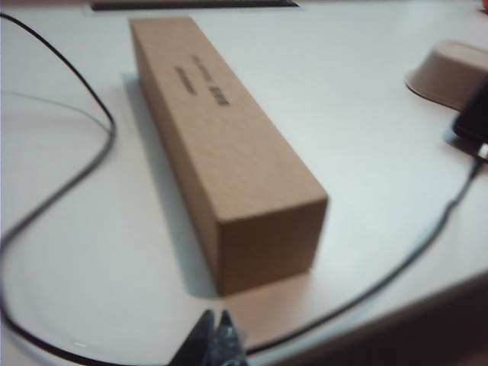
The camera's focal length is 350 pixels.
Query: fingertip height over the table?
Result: 10.7 centimetres
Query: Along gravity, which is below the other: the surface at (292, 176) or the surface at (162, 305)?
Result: the surface at (162, 305)
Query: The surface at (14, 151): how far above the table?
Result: 0.0 centimetres
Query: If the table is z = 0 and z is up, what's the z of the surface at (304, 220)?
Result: 5.5 centimetres
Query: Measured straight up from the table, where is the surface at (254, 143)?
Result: 6.9 centimetres
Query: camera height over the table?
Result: 19.9 centimetres
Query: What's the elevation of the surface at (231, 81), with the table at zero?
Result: 6.9 centimetres
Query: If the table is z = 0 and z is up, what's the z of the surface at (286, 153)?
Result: 6.9 centimetres
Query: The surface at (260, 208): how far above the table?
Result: 6.9 centimetres
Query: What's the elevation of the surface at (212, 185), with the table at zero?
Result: 6.8 centimetres
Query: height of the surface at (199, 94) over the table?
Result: 6.9 centimetres
